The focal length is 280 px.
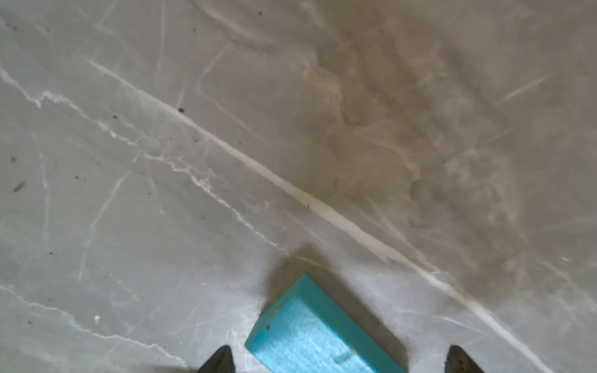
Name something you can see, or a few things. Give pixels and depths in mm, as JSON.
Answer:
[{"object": "teal rectangle", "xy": [327, 362], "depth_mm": 98}]

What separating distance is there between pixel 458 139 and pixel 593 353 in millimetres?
96

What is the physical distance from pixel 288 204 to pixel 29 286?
0.401 feet

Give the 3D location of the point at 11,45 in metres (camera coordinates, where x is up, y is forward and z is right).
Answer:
(0.047, 0.115, -0.102)

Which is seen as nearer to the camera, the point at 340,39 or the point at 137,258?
the point at 340,39

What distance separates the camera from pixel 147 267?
4.82 inches

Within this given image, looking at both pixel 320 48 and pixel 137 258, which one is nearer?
pixel 320 48

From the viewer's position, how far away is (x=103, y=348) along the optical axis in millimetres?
135

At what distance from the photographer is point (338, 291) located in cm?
10.8

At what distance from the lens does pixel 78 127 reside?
4.57 inches

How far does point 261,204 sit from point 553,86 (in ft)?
0.345

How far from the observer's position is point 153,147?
0.112 metres

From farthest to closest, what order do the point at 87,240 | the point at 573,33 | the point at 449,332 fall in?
the point at 87,240 > the point at 449,332 > the point at 573,33

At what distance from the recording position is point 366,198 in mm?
101

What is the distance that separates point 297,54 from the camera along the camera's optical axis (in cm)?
9.7

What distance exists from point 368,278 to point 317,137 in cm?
5.4

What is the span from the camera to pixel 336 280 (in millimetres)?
108

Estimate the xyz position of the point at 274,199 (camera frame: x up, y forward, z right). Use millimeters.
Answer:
(-5, 107, -8)
